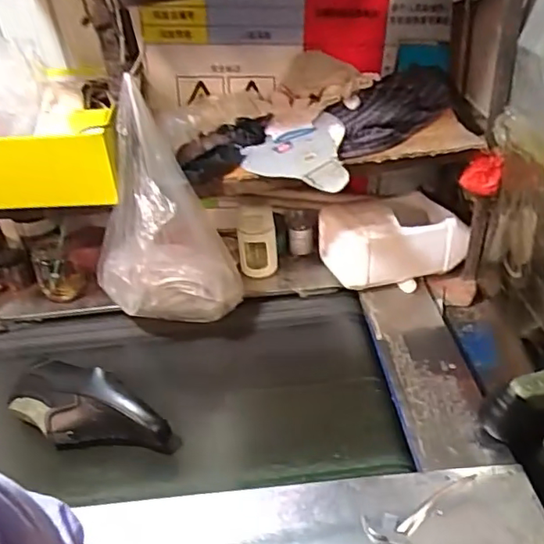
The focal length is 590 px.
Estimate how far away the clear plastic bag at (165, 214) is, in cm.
93.7
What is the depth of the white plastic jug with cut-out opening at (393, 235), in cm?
118.3
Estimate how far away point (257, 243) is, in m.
1.14
